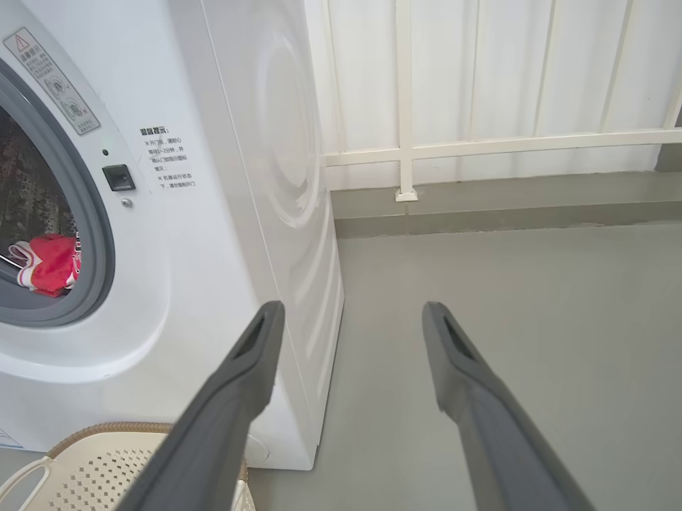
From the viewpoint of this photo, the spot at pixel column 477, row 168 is 52.6 inches away.
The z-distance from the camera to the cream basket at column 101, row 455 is 19.0 inches.
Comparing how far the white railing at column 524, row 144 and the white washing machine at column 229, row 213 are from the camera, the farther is the white railing.
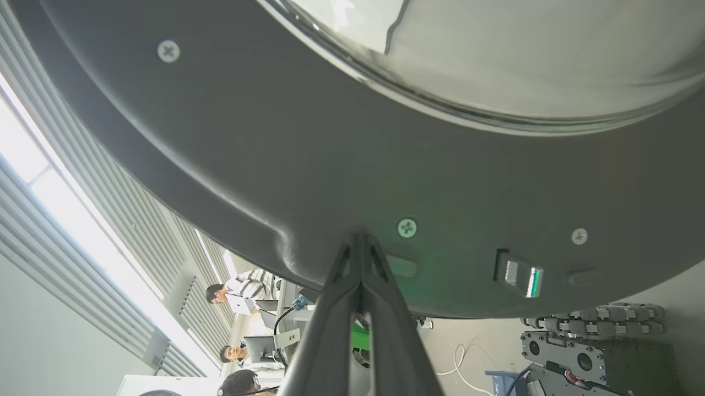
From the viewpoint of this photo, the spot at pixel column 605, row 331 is 12.7 inches away.
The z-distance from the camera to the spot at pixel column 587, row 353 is 13.2 inches.
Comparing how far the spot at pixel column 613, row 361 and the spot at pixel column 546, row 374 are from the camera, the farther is the spot at pixel column 546, row 374.
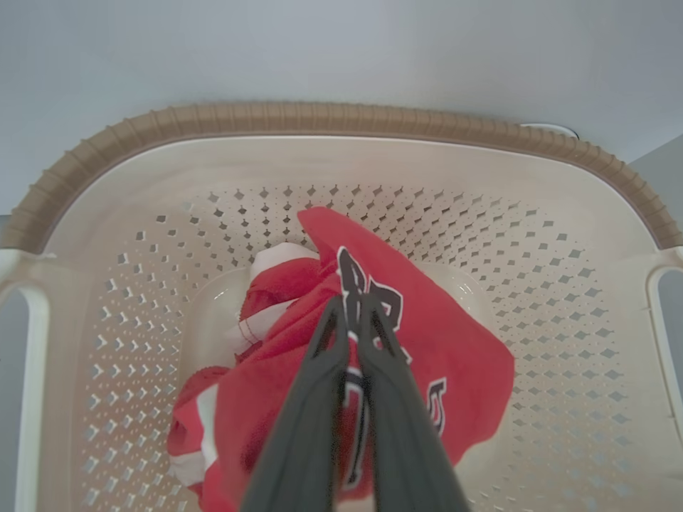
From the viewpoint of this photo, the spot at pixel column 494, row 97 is 6.5 inches away.
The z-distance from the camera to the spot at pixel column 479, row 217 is 8.9 inches.
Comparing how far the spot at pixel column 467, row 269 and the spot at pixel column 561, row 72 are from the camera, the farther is the spot at pixel column 467, row 269.
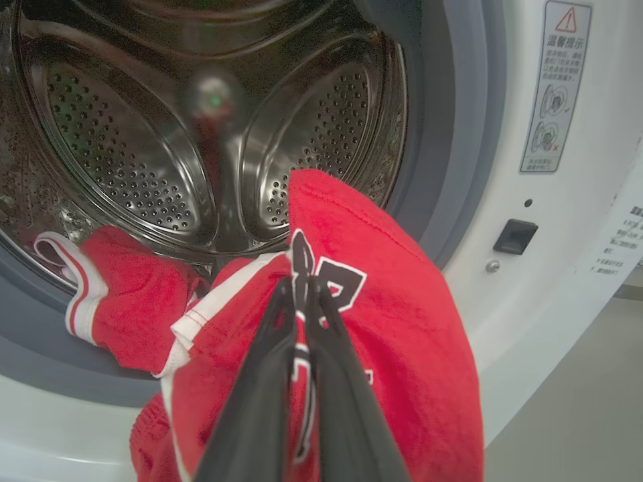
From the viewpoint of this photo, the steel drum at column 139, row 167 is 19.6 inches away.
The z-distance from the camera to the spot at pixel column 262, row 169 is 20.5 inches.
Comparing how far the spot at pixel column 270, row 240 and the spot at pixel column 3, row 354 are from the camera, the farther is the spot at pixel column 270, row 240.
